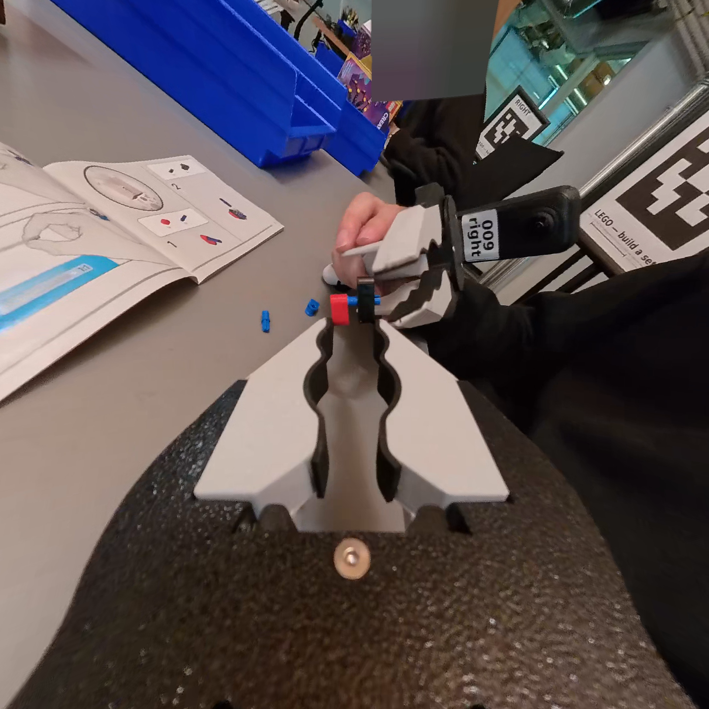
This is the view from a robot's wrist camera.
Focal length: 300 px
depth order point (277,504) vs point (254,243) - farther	point (254,243)
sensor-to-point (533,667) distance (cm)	3.9
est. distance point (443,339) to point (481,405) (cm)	26.3
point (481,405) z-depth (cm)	8.7
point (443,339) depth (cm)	34.0
